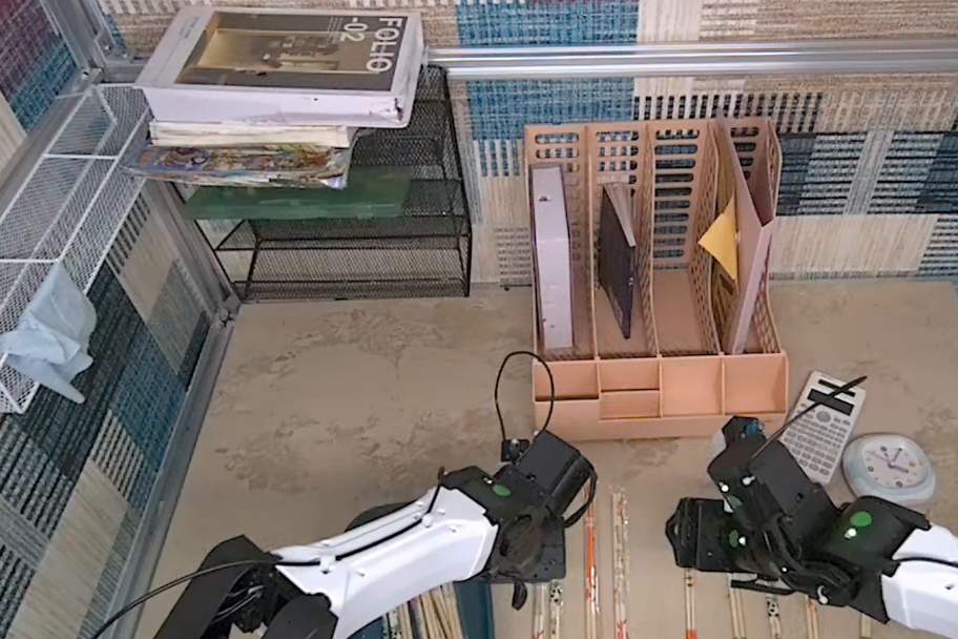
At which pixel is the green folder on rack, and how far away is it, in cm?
(371, 194), 104.9 cm
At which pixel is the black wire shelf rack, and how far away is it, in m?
(427, 253), 1.222 m
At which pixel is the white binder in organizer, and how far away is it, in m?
(549, 212), 1.039 m
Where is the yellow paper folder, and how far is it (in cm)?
(719, 240), 91.9 cm
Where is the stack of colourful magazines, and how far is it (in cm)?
(191, 155), 84.0 cm
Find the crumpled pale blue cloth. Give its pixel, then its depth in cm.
(53, 342), 67.6 cm
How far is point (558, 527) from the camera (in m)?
0.83
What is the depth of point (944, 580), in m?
0.54
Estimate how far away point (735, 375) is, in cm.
104.2
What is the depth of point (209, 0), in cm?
91.2
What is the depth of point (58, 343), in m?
0.68
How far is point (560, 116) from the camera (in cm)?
105.6
